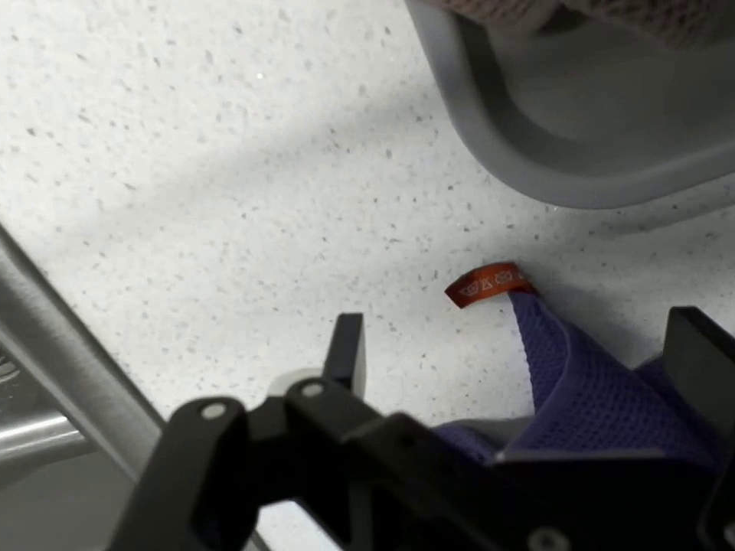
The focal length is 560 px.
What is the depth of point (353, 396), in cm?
11.0
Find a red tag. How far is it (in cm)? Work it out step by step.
Location: (490, 283)
Opposite edges: (445, 290), (526, 277)
Span in the image = sqrt((526 - 445)**2 + (290 - 277)**2) = 82 px
Actual span ~ 3.5 cm
Depth = focal length * actual span / span in the image = 560 * 3.5 / 82 = 23.9 cm
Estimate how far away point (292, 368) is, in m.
0.26
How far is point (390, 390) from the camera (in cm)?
27.0
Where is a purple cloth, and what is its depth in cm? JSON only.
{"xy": [597, 406], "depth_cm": 20.3}
